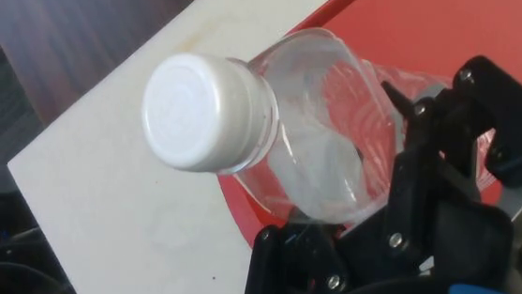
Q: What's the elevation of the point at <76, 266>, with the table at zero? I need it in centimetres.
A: 0.0 centimetres
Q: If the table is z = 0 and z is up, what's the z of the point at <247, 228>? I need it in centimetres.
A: 3.1 centimetres
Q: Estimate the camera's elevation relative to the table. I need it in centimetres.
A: 50.0 centimetres
